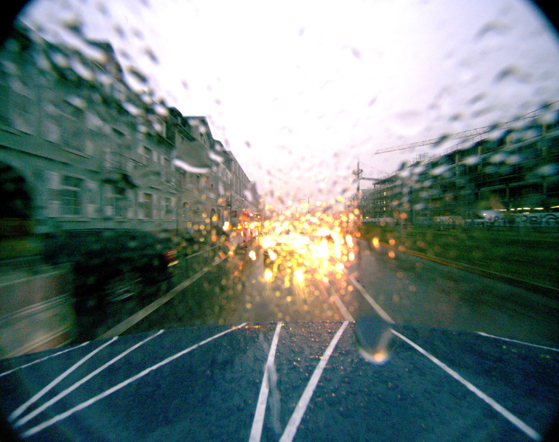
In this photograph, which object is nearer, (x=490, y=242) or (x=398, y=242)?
(x=398, y=242)

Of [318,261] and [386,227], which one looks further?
[386,227]

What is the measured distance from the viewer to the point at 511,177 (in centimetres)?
4340

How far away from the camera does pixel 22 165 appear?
760 cm

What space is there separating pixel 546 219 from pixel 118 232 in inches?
2014

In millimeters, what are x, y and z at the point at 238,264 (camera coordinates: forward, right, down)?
(12874, -2756, 2695)

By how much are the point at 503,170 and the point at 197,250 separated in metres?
58.0

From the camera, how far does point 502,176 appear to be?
43.2m

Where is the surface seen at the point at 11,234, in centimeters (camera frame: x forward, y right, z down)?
(742, -1017, 45)

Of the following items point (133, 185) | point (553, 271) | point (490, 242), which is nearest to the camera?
point (553, 271)

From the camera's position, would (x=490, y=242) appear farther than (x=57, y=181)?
Yes

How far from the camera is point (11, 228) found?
7.43 metres

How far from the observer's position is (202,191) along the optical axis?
25695 millimetres

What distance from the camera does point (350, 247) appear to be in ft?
75.6

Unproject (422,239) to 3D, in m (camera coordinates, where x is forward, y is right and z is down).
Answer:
(19.72, 14.23, 1.68)

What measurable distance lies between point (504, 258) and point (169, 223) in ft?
72.8

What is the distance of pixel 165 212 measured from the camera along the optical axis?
17.2 metres

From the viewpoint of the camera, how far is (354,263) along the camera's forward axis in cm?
798

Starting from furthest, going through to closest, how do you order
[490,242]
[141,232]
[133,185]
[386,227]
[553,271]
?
1. [386,227]
2. [490,242]
3. [141,232]
4. [133,185]
5. [553,271]

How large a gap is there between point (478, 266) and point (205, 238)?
1863cm

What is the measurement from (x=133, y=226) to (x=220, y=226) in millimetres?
21625

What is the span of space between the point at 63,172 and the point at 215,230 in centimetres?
2316

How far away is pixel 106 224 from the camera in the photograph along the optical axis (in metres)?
11.4
